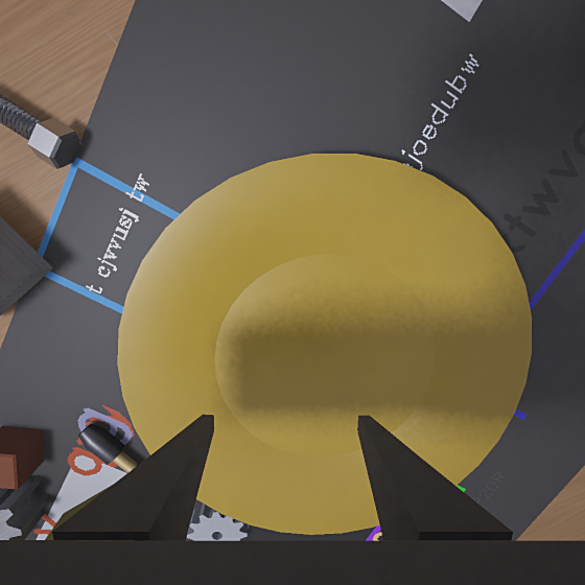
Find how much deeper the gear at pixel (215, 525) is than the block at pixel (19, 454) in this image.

Roughly 2.6 cm

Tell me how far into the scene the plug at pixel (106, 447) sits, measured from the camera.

Roughly 17.2 cm

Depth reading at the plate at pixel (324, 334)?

Roughly 16.8 cm

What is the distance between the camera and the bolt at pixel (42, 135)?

Roughly 12.9 cm

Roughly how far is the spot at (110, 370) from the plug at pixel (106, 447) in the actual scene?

Roughly 4.1 cm

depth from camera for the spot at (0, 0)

Roughly 13.1 cm

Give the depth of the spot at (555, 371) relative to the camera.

Roughly 18.4 cm

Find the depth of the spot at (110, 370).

Roughly 17.2 cm

